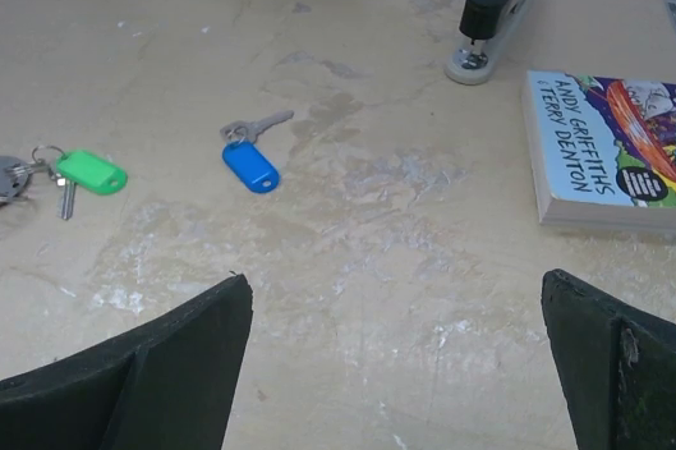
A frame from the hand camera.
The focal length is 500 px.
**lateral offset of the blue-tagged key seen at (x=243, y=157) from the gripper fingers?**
4 inches left.

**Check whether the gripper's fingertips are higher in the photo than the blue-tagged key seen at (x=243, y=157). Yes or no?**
No.

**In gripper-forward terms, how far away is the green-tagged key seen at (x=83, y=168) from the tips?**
About 6 inches.

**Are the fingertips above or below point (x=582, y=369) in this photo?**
Above.

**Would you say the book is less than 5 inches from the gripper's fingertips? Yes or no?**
No.

